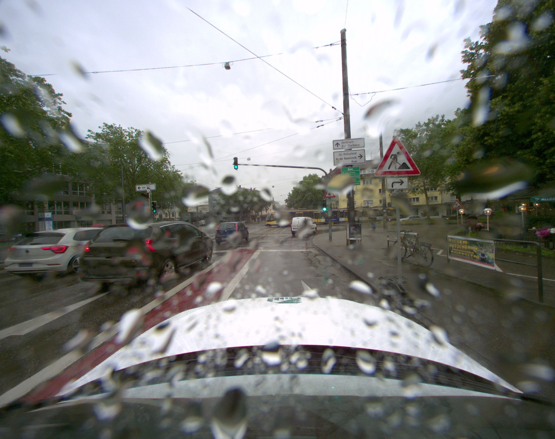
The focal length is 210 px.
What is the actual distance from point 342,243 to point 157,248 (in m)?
10.1

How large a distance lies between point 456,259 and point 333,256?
12.3 feet

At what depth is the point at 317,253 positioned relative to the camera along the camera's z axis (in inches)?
377

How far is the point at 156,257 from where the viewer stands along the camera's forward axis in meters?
4.64

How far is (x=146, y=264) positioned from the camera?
4.61m

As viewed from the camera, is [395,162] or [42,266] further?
[42,266]

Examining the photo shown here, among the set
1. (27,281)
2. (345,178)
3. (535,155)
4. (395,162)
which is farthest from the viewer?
(535,155)

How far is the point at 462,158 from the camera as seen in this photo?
15987 millimetres

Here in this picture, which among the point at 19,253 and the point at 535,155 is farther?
the point at 535,155

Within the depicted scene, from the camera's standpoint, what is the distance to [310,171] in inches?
473

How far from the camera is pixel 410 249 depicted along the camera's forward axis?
692cm

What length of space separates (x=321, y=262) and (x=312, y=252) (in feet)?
7.39

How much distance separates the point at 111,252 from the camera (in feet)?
14.3

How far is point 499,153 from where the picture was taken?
13.9 meters

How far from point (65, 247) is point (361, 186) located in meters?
12.2

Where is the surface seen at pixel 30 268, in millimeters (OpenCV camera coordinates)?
(-6866, 1354, 5688)

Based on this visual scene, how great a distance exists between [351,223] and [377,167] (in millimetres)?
8155

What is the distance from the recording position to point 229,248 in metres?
13.0

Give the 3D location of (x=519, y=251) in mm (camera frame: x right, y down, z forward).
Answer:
(11659, 1603, 10170)

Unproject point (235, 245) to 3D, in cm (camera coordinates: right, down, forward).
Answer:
(-287, 168, 1292)

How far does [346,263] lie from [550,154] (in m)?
14.4

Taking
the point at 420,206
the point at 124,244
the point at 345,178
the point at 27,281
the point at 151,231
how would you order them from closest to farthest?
the point at 124,244, the point at 151,231, the point at 27,281, the point at 345,178, the point at 420,206

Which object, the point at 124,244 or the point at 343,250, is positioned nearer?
the point at 124,244
